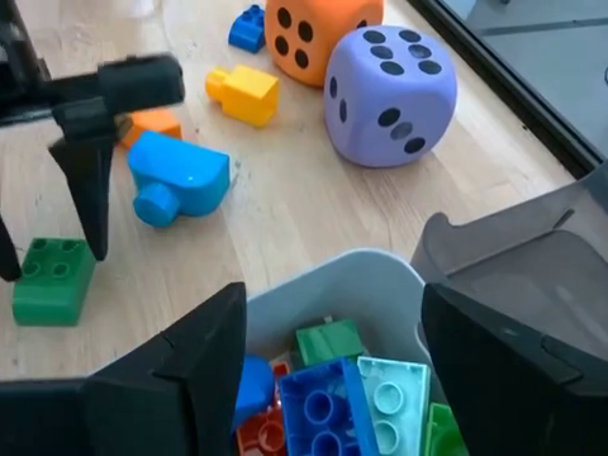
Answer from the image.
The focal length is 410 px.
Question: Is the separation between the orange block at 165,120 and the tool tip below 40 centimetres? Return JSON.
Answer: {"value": true}

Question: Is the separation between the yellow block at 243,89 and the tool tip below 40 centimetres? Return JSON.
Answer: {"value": true}

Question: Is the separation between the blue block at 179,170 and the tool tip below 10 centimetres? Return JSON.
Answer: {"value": false}

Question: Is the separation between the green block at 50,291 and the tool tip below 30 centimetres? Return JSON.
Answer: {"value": true}

